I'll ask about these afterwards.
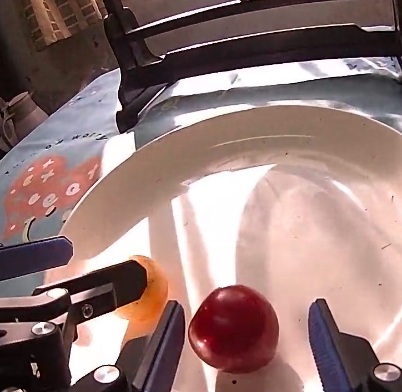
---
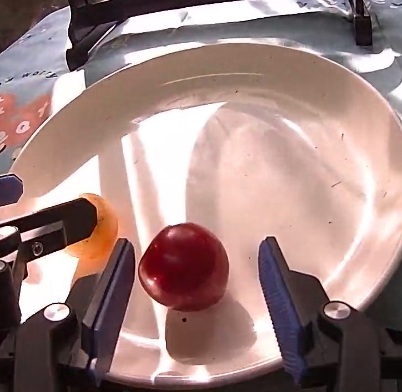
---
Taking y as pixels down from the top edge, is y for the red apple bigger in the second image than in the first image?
no

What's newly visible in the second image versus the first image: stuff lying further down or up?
down

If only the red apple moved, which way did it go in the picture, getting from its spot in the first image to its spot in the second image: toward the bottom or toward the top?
toward the top

